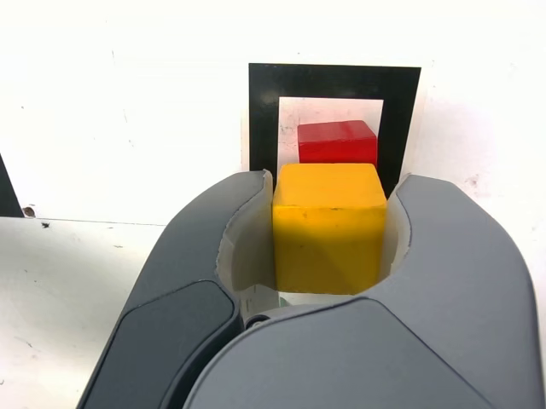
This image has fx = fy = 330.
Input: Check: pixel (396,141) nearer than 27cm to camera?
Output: Yep
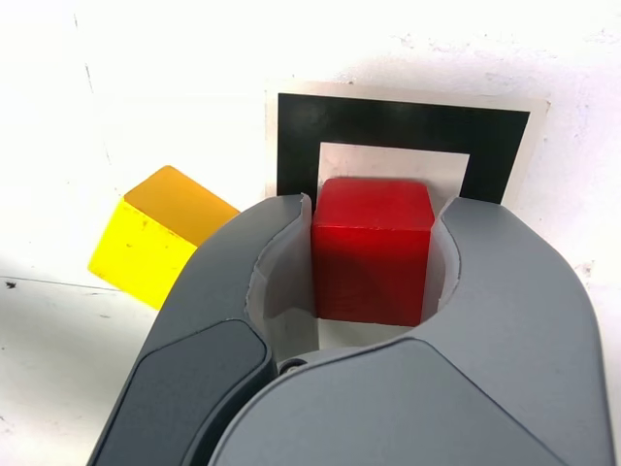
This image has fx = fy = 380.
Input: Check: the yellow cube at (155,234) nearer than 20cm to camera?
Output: Yep
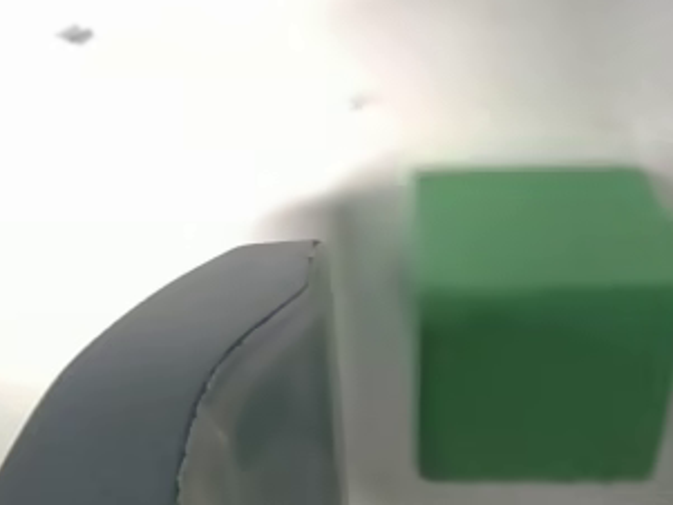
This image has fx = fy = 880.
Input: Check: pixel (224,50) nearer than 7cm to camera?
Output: Nope
